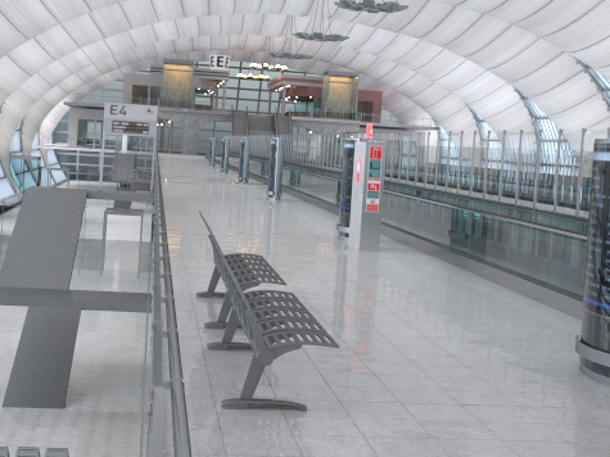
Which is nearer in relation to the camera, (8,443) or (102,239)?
(8,443)

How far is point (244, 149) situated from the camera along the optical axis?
4645 cm

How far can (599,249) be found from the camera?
29.0 ft

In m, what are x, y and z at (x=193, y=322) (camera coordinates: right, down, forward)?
(-1.01, 0.85, 10.47)

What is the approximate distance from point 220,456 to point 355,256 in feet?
39.2

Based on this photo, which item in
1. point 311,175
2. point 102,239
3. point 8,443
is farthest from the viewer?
point 102,239

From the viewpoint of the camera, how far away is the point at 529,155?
62.8ft

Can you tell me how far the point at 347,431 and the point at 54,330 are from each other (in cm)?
2533

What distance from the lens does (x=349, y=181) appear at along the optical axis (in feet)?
68.0

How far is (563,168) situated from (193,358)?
402 inches

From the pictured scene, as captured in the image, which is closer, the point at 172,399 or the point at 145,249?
the point at 172,399

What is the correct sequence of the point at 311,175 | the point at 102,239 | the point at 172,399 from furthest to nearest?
the point at 102,239
the point at 311,175
the point at 172,399

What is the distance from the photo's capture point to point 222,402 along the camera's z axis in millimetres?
7217

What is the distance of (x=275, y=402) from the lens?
7.25 m

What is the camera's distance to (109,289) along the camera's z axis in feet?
162

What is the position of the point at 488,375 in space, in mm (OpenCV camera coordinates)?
(1415, 1128, 8824)

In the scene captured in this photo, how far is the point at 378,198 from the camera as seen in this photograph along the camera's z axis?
1908cm

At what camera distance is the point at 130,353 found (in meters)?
35.2

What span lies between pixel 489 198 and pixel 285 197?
16163mm

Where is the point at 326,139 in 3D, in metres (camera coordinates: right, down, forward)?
(0.81, -3.32, 42.14)

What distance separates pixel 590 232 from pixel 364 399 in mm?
2585

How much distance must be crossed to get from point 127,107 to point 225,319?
24.4 meters
